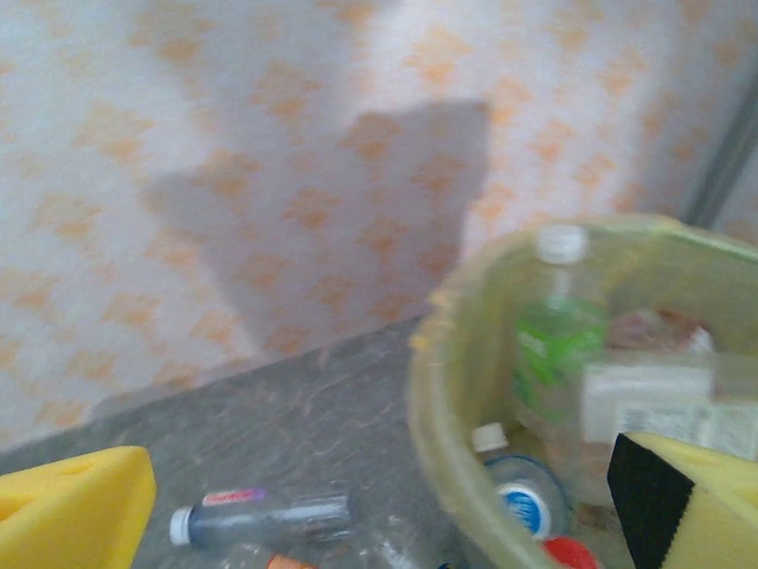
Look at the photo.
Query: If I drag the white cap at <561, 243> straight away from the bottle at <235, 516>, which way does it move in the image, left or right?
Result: right
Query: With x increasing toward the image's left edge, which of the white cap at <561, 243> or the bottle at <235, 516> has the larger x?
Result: the bottle
